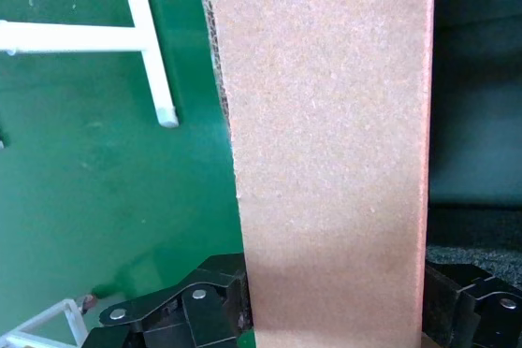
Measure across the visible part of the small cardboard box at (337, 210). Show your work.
Real size ≈ 5.8 cm
Edge pixels: (239, 210), (427, 210)
Apparent size = 427 - 239 = 188 px
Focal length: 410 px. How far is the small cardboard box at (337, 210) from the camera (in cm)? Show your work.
Depth = focal length × real size / apparent size = 410 × 5.8 / 188 = 12.6 cm
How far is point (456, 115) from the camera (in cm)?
39.1
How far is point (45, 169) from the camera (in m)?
1.706
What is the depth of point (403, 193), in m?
0.119
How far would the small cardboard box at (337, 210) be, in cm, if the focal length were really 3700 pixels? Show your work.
Depth = focal length × real size / apparent size = 3700 × 5.8 / 188 = 114.1 cm
